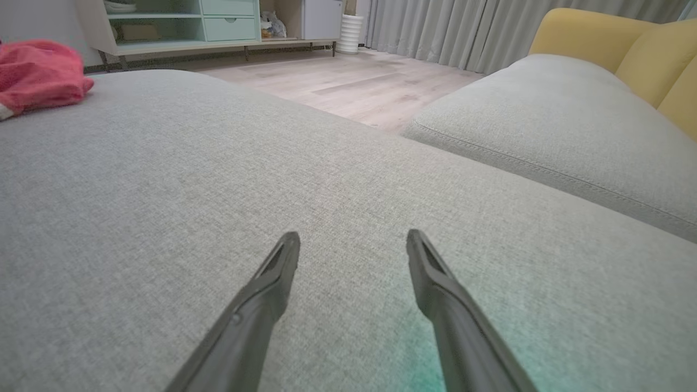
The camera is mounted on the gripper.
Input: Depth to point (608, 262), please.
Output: about 14.8 cm
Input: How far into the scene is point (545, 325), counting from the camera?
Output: about 10.9 cm
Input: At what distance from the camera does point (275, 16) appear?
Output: about 221.8 cm
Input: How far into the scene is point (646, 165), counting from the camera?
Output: about 35.5 cm
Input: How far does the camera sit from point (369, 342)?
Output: about 9.6 cm
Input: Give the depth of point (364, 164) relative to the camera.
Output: about 20.4 cm
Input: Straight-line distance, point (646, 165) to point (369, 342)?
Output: about 49.6 cm
